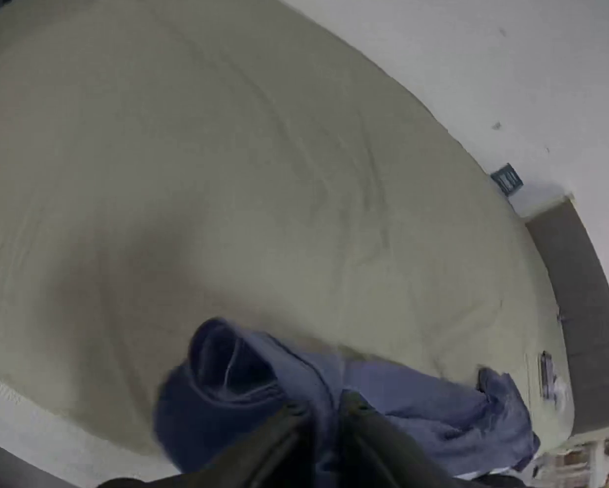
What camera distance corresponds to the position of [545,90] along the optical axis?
0.761 metres

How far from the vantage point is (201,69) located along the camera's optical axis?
338 millimetres

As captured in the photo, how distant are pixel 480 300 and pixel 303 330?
42.2 centimetres

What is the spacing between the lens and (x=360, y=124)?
507mm

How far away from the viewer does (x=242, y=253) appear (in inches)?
10.00

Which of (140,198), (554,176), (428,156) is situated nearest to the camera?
(140,198)

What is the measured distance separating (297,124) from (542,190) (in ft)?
4.843

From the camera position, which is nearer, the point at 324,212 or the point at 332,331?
the point at 332,331

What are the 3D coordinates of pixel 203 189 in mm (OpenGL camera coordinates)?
(-99, 54, -261)

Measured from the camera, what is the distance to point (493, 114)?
94.0 centimetres

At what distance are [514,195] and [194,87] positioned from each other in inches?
60.45

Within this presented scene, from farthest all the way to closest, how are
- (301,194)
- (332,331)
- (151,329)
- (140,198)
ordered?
(301,194) → (332,331) → (140,198) → (151,329)

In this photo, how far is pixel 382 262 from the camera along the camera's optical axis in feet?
1.151

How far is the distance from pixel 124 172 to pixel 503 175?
1.498m

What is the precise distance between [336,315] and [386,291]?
0.090 meters

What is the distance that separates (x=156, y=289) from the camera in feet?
0.660

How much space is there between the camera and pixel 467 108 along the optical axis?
96.4cm

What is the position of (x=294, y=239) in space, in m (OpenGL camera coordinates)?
(-0.010, 0.005, -0.293)

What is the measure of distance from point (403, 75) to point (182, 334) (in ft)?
3.764

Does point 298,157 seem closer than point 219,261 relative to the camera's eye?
No

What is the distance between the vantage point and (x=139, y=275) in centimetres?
19.8

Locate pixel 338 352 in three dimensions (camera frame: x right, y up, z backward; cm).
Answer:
(3.3, -10.6, -25.6)

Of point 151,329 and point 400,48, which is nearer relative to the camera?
point 151,329
